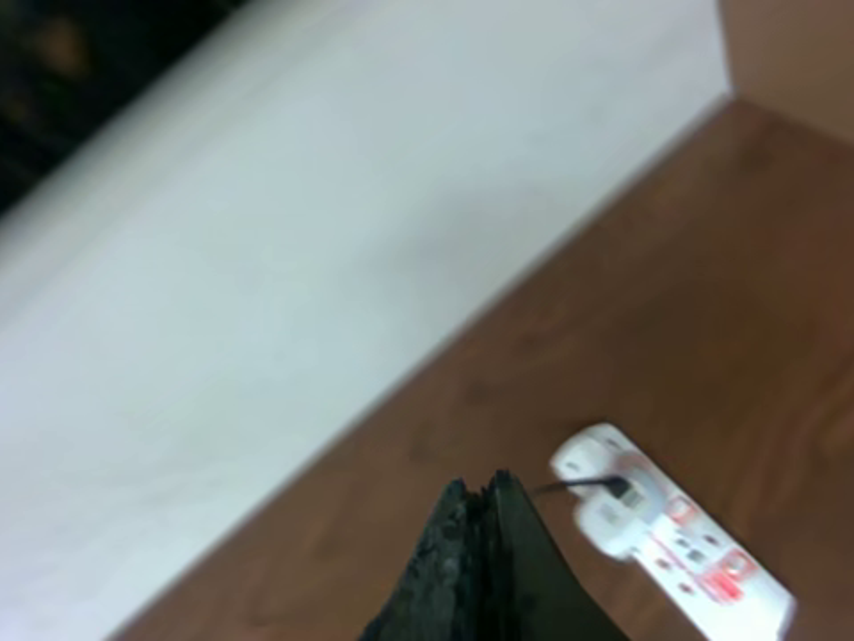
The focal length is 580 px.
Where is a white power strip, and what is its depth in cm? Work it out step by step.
Location: (650, 526)
Opposite edges: (646, 569), (702, 510)
Span in pixels = sqrt((702 - 646)**2 + (569 - 510)**2) = 81 px
True span ~ 6.5 cm
Depth = focal length * true span / span in pixels = 580 * 6.5 / 81 = 46.5 cm
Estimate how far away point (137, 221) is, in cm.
43.0
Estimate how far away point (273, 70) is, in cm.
42.4
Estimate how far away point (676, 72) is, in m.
0.630
